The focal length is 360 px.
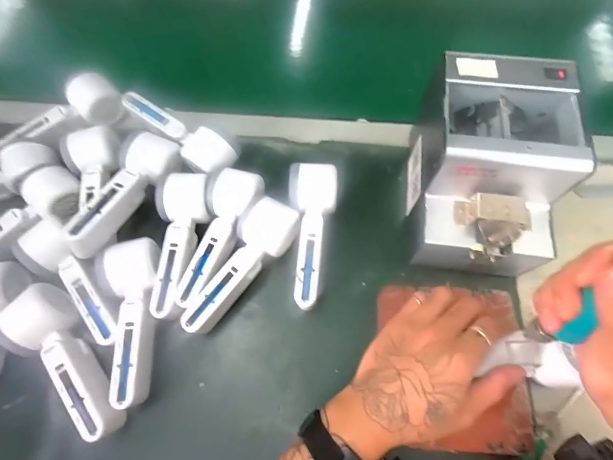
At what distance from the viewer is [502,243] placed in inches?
13.25

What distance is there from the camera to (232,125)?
1.565 feet

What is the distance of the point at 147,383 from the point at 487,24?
1.414 metres

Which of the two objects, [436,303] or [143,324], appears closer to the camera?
[436,303]

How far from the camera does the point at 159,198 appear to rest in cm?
39.5

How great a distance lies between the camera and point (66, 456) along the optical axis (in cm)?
34.1

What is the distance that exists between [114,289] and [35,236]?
0.372ft

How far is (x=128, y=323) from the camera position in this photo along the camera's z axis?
353mm

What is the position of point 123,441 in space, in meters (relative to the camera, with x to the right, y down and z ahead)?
(-0.183, 0.210, 0.357)

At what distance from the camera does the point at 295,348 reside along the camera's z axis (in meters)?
0.378

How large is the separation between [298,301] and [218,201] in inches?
5.71

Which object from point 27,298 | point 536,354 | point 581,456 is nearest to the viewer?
point 581,456

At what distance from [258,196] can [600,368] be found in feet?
1.060

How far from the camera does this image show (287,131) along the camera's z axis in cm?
48.1

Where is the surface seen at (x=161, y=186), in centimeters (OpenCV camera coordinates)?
(-16.1, -4.9, 39.7)

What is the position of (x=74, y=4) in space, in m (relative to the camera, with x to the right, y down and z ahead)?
(-0.687, -0.666, 1.062)

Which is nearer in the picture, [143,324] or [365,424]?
[365,424]

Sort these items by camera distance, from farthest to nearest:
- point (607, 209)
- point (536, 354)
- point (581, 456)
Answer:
point (607, 209) → point (536, 354) → point (581, 456)

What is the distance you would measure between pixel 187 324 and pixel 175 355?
0.058m

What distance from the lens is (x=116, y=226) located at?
398mm

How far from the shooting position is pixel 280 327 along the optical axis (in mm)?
386

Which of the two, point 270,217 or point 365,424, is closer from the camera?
point 365,424

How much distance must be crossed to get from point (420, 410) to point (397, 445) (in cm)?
3.3
